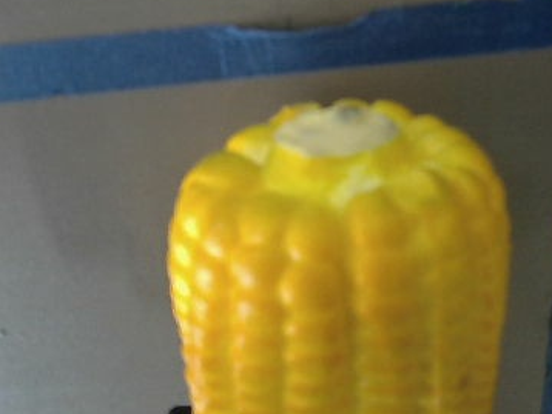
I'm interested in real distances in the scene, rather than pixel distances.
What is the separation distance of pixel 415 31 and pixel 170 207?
0.055 meters

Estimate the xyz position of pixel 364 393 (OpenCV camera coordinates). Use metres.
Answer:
(0.012, 0.026, 0.100)

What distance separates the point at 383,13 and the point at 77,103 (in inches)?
2.11

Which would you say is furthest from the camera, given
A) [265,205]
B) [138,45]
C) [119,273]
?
[119,273]

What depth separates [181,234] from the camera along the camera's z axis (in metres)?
0.100

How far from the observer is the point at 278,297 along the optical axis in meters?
0.093

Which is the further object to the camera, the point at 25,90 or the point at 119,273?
the point at 119,273

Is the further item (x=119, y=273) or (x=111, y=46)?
(x=119, y=273)

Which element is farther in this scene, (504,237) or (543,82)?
(543,82)

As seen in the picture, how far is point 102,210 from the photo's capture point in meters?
0.134

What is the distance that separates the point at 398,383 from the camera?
99 millimetres

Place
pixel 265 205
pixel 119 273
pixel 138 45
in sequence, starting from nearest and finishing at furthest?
1. pixel 265 205
2. pixel 138 45
3. pixel 119 273

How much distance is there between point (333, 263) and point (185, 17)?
50 millimetres

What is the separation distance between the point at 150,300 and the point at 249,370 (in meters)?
0.050

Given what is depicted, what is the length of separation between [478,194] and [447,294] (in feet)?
0.047

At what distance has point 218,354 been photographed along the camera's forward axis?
0.102 metres

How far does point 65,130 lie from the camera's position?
4.95 inches

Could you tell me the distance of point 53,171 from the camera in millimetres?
130

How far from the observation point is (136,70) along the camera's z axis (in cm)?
12.0

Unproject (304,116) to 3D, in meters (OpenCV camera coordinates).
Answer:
(0.004, -0.014, 0.105)

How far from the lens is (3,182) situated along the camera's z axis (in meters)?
0.131

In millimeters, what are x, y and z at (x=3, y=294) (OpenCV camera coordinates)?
(-53, 17, 144)

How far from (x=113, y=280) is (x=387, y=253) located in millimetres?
70
